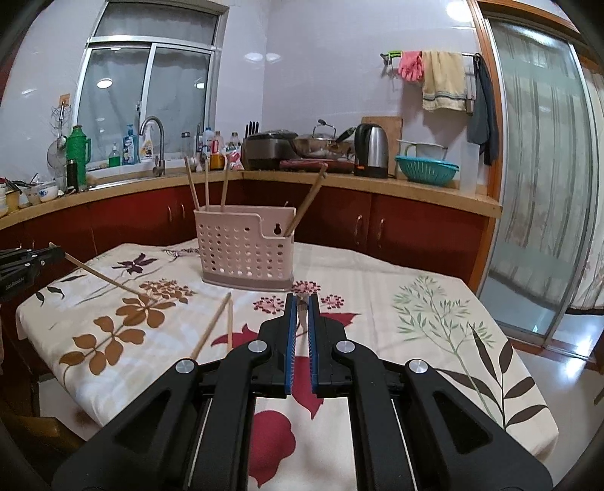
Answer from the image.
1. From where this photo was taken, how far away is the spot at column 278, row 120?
165.0cm
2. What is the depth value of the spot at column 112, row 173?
102.4cm
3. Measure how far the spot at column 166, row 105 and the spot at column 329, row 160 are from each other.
134.4cm
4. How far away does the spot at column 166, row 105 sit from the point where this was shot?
130.5cm
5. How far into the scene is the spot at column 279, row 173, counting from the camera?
97.9cm
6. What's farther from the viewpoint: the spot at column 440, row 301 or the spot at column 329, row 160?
The spot at column 329, row 160
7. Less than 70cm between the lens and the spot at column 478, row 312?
Yes
